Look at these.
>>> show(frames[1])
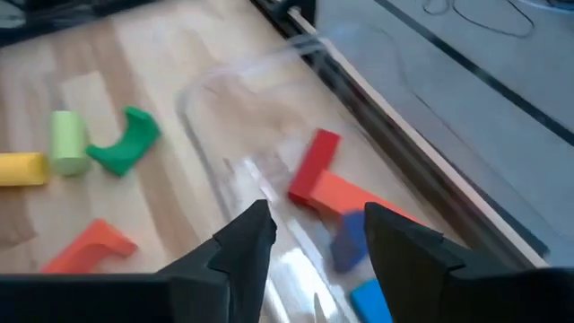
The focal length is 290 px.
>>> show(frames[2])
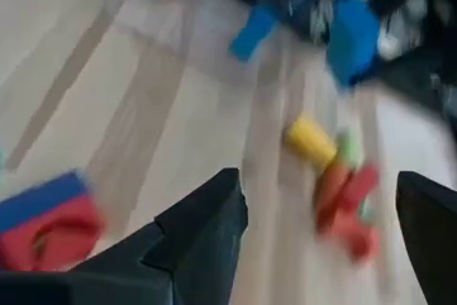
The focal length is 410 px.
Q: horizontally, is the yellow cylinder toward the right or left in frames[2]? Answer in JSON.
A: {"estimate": "right"}
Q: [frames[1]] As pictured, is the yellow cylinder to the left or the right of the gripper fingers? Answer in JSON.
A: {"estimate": "left"}
